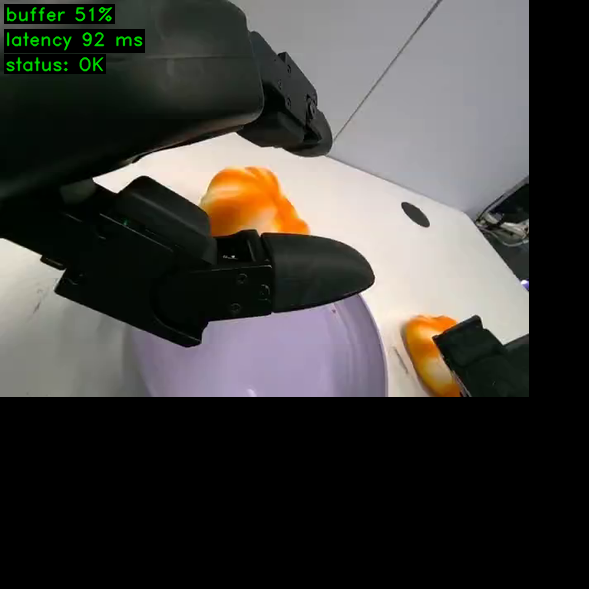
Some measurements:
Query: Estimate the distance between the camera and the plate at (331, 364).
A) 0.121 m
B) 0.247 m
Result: B
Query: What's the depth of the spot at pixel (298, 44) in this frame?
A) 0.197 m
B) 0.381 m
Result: B
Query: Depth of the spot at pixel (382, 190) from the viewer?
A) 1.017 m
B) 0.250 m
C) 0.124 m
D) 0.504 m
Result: D
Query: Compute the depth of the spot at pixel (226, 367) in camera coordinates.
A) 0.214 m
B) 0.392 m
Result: A
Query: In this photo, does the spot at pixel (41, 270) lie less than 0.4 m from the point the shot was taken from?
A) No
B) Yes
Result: B
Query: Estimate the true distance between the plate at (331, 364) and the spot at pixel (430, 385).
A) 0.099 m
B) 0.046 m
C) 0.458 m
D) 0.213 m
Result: A
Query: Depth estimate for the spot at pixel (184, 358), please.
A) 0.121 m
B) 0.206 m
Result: B
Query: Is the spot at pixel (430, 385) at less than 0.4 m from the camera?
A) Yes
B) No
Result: A
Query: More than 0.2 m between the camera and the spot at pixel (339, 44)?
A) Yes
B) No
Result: A
